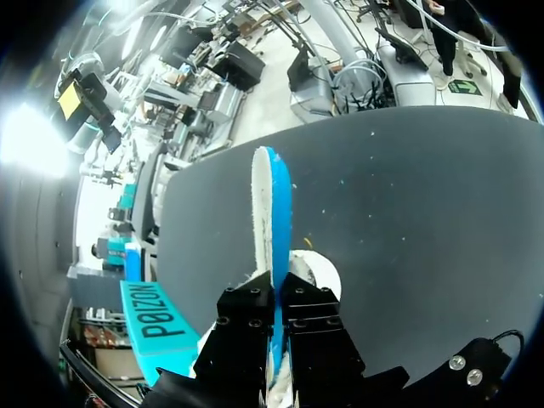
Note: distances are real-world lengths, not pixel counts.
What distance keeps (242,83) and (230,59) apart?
1.234 ft

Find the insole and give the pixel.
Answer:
(270, 213)

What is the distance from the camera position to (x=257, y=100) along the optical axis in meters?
1.613

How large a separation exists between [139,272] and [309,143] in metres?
1.445

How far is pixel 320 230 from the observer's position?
0.182 metres

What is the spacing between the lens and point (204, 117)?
1.941 meters

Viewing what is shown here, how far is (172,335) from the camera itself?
0.266 m

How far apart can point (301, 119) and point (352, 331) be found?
1052 mm

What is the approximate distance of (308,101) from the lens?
31.89 inches

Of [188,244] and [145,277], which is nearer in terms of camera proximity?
[188,244]

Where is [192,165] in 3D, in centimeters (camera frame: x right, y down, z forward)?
(-23.5, -12.1, 45.4)

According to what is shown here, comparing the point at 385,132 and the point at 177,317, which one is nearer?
the point at 385,132

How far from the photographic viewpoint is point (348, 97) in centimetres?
73.4

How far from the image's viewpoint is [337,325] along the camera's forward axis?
6.4cm

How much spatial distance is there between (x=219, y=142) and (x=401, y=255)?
1.911 metres

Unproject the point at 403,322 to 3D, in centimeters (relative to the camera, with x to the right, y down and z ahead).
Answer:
(11.4, 10.3, 10.7)

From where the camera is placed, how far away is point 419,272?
11.1 centimetres

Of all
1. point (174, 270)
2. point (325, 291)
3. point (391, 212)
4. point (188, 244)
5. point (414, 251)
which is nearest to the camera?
point (325, 291)
